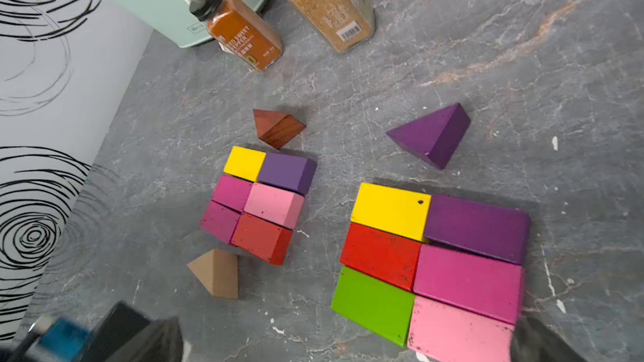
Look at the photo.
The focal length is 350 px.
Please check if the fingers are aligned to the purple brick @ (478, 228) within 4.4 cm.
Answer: no
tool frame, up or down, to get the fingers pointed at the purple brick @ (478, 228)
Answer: down
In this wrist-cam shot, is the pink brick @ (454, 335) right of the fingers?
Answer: yes
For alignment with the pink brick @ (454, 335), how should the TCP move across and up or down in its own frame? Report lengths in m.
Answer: 0.061 m right; 0.095 m down
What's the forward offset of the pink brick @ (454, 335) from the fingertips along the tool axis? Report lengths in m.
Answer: 0.068 m
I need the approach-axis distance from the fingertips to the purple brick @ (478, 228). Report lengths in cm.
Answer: 10.6 cm
